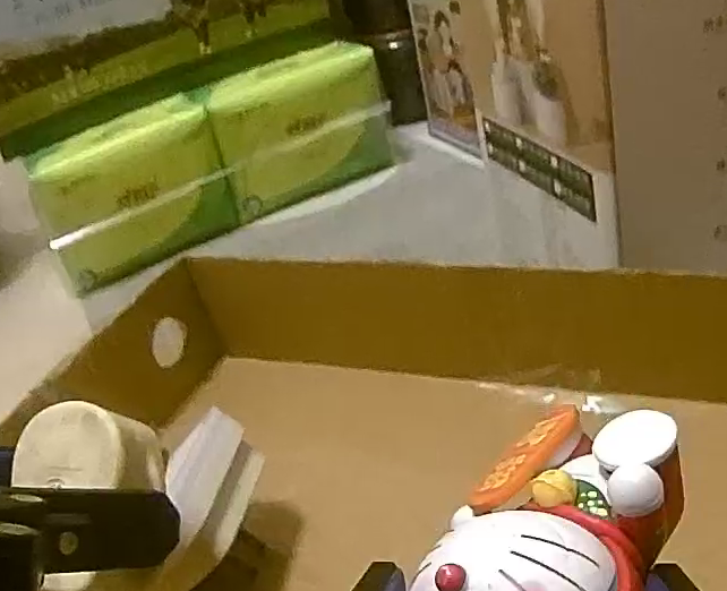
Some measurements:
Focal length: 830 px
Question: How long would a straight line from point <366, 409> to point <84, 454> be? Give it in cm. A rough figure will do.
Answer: About 20 centimetres.

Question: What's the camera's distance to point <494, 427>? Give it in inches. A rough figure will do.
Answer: About 14 inches.

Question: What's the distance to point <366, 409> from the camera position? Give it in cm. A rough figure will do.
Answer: About 39 centimetres.

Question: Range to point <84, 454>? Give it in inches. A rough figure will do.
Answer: About 8 inches.

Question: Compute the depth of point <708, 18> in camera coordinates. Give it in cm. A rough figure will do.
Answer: About 32 centimetres.

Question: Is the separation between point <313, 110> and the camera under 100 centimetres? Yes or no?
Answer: Yes.

